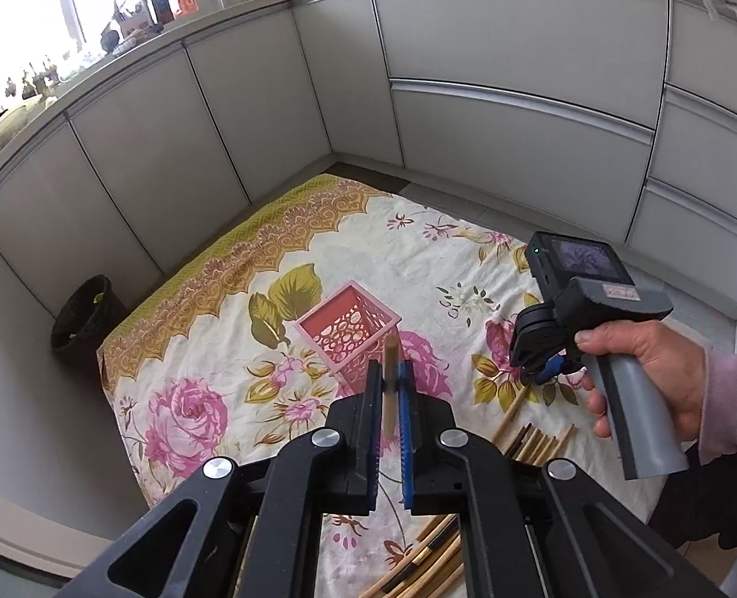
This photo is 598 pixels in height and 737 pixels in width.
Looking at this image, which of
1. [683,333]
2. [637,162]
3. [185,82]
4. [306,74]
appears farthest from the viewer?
[306,74]

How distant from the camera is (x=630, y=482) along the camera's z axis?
233 mm

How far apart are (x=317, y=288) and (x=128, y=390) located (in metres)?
0.353

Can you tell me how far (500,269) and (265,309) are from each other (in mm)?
341

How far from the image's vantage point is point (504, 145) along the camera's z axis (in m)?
0.777

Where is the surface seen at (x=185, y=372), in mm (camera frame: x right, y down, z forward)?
(-265, 107, 443)

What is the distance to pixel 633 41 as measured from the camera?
0.357 metres

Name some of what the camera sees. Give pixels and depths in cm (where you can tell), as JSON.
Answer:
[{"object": "floral cloth", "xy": [213, 369], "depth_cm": 44.3}, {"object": "single wooden chopstick", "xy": [391, 397]}, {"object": "pink perforated holder", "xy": [346, 329], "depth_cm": 34.7}, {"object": "black bin", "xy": [87, 318]}]

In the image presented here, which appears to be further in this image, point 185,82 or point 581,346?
point 185,82

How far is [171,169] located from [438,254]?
0.885m

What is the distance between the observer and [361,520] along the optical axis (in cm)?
28.7

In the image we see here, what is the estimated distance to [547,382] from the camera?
335 millimetres

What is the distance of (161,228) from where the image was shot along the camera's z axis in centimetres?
95.8

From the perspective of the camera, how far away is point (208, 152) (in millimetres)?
963

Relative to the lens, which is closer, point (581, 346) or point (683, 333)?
point (581, 346)

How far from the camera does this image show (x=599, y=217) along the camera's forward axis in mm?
704

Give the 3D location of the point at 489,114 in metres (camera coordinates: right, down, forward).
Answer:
(0.297, -0.460, 0.737)

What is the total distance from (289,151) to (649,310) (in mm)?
1257
